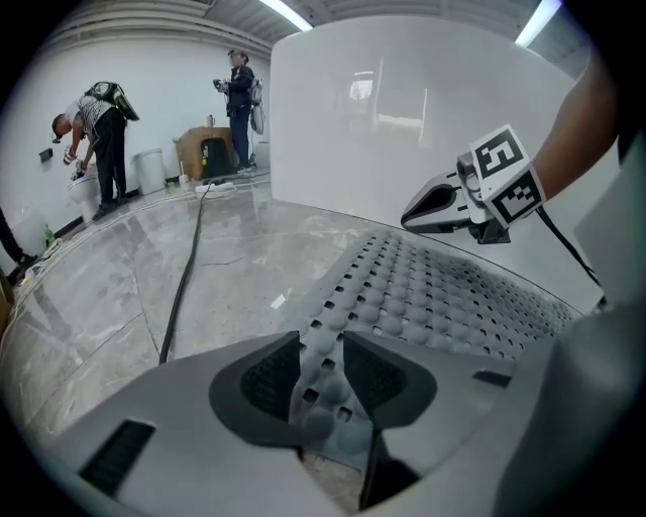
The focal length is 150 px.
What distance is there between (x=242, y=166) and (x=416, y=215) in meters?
2.53

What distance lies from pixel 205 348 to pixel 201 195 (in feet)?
2.69

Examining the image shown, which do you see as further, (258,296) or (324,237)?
(324,237)

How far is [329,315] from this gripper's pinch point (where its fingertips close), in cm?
4.1

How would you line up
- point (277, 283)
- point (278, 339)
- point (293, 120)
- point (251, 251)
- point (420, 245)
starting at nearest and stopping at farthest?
1. point (278, 339)
2. point (277, 283)
3. point (251, 251)
4. point (420, 245)
5. point (293, 120)

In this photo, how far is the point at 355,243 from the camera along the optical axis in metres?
0.28

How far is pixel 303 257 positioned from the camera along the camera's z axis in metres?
0.24

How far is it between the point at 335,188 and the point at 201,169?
205.4cm

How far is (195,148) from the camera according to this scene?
51.40 inches

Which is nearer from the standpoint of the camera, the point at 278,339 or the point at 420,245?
the point at 278,339

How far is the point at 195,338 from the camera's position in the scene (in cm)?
11.7

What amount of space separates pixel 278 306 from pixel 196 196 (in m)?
0.82

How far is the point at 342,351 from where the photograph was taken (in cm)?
12.0

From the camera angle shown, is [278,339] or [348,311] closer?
[278,339]

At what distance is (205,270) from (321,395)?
0.22 metres

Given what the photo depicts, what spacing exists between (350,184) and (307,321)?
1.211 feet

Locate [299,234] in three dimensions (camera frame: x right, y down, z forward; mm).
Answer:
(-46, -48, 307)

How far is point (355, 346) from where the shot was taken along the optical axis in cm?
8.6

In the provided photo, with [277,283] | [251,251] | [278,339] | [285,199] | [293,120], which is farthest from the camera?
[285,199]

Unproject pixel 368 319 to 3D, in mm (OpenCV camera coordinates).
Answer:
(49, 64, 148)

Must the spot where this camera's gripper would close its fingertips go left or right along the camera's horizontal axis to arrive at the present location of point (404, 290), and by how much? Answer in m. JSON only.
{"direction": "right", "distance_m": 0.101}

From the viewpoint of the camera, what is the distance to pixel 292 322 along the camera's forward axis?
144 mm

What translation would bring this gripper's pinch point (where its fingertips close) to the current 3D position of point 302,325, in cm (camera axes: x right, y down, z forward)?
(-2.7, 1.2, 3.1)

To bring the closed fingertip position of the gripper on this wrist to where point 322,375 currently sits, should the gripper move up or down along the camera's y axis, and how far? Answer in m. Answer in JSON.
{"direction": "down", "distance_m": 0.039}

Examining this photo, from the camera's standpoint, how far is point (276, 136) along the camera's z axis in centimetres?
40.9

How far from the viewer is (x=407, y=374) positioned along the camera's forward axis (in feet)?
0.16

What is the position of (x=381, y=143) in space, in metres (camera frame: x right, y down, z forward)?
(0.140, -0.270, 0.299)
